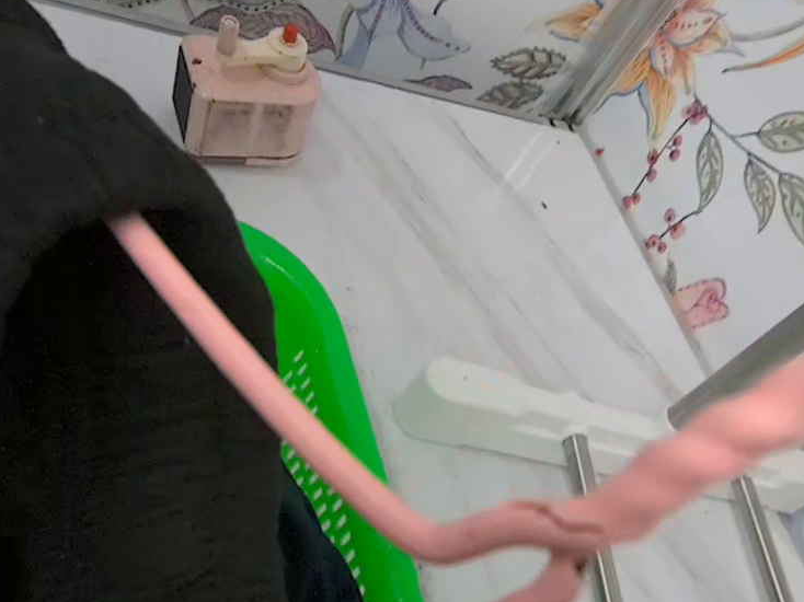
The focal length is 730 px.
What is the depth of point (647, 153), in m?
0.787
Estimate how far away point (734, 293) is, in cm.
70.8
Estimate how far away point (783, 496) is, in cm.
59.6
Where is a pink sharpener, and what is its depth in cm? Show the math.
Location: (243, 80)
Endpoints: (174, 83), (316, 100)
Size in the image = √((316 − 174)² + (100 − 83)²) = 143 px
Physical size ≈ 8.9 cm
Depth = focal length × physical size / size in the image = 730 × 8.9 / 143 = 45.4 cm
